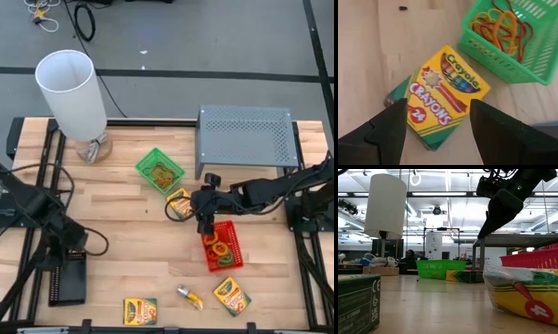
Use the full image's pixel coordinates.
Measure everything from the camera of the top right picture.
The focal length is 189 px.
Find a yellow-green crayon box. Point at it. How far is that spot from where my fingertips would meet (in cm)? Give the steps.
Where the fingertips would meet: at (443, 105), depth ~ 10.9 cm
Yellow-green crayon box: at (443, 96), depth ~ 19.9 cm
Forward = object depth - fingertip depth = 19.9 - 10.9 = 9.0 cm
Right of the fingertips ~ 0.9 cm
Down from the fingertips ~ 0.5 cm
Straight-line distance = sqrt(forward**2 + right**2 + down**2) = sqrt(9.0**2 + 0.9**2 + 0.5**2) = 9.1 cm
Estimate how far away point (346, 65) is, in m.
0.217
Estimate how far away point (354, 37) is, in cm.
23.0
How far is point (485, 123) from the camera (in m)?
0.085
